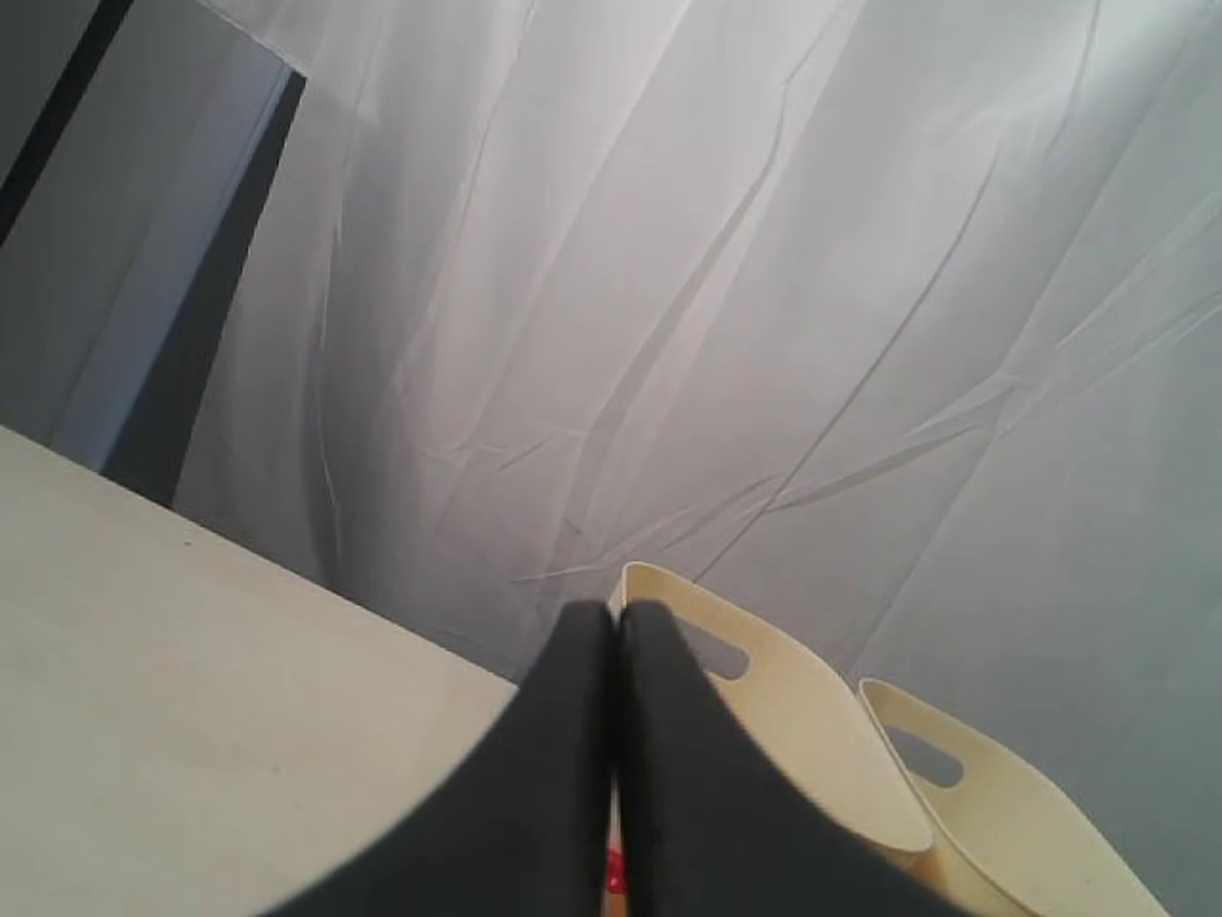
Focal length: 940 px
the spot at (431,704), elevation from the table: 0.0 inches
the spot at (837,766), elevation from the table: 4.4 inches
